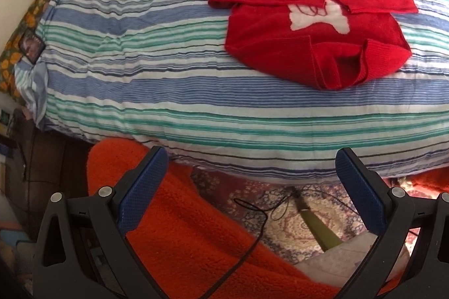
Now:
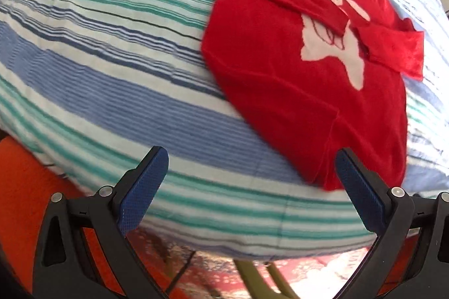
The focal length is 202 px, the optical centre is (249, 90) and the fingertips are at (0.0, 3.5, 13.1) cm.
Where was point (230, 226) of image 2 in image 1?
[272, 145]
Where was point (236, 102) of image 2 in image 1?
[259, 67]
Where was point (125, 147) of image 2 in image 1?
[197, 109]
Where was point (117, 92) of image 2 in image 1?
[186, 84]
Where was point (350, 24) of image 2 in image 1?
out of view
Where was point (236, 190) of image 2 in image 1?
[271, 120]
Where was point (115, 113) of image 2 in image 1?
[187, 94]
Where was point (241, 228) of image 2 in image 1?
[280, 146]
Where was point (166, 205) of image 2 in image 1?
[225, 135]
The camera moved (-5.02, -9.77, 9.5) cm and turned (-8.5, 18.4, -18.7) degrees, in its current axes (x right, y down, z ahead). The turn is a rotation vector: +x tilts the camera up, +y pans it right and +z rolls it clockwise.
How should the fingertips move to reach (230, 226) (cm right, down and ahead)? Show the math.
Match in image 1: (272, 145)
Lens distortion: too large to triangulate
Depth ~ 15.1 cm
Right of the camera ~ -1.7 cm
Down from the camera ~ 12.2 cm
From the fingertips = (right, down, depth) - fingertips = (-1.7, 12.2, 15.1) - (0.0, 3.5, 13.1) = (-1.7, 8.7, 2.0) cm
Would closing now pinch that exact spot? no
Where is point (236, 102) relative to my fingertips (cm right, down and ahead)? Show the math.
Match in image 1: (259, 67)
Lens distortion: small
With the camera's turn undone = (259, 67) rotated by (8.5, -18.4, 18.7) degrees = (206, 29)
Shift in y = 29 - 102 = -73 px
Pixels from centre = 29 - 90 = -61 px
Depth = (focal length * move down - pixels from centre * move ahead) / shift = (202 * (-9.77) - (-61) * 9.5) / (-73) = (-1973.54 - (-579.5)) / (-73) = -1394.04 / (-73) = 19.1 cm
Right of the camera = (x - centre x) * depth / focal length = (236 - 249) * 19.1 / 202 = -1.2 cm
Down from the camera = (y - centre y) * depth / focal length = (102 - 90) * 19.1 / 202 = 1.1 cm
From the fingertips = (right, down, depth) - fingertips = (-1.2, 1.1, 19.1) - (0.0, 3.5, 13.1) = (-1.2, -2.4, 6.0) cm
Would closing now pinch that exact spot? no
